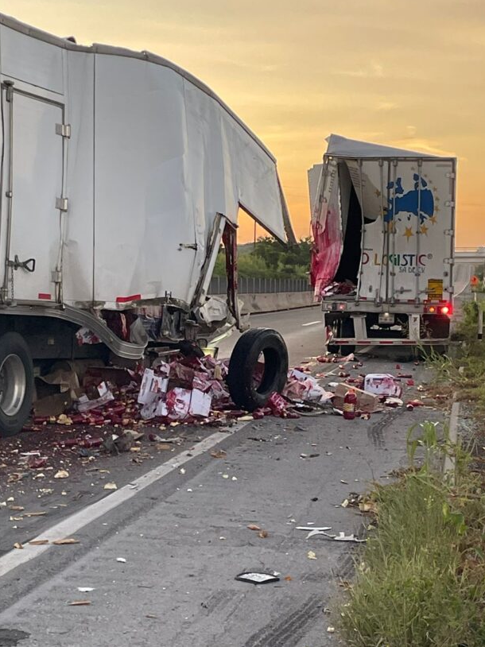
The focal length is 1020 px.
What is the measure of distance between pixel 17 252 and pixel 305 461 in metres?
3.30

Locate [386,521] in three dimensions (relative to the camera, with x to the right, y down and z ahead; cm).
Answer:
(90, 124, 635)

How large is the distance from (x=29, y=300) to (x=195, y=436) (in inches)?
84.8

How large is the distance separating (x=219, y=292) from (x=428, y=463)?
275 inches

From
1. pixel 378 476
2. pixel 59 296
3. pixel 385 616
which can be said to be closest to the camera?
pixel 385 616

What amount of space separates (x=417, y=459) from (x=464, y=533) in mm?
4024

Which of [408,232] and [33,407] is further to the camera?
[408,232]

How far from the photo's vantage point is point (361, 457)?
9426 mm

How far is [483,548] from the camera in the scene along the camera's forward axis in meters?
5.83

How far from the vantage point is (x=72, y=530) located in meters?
6.47

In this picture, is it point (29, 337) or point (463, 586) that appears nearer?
point (463, 586)

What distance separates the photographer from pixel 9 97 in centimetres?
944

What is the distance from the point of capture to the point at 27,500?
7.38 meters

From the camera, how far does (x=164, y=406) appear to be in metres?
11.3

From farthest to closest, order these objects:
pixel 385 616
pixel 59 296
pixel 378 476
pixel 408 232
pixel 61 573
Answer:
1. pixel 408 232
2. pixel 59 296
3. pixel 378 476
4. pixel 61 573
5. pixel 385 616

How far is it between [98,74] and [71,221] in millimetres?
1571

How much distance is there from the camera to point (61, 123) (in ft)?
33.3

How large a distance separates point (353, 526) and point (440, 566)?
1.60 metres

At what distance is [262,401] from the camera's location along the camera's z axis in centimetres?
1201

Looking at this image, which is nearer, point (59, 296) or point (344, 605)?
point (344, 605)

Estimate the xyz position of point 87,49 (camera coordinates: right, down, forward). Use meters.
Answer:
(-1.57, -2.78, 10.45)

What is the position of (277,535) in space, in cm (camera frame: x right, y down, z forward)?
(23, 136, 655)

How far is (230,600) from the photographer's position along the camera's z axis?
17.1 ft
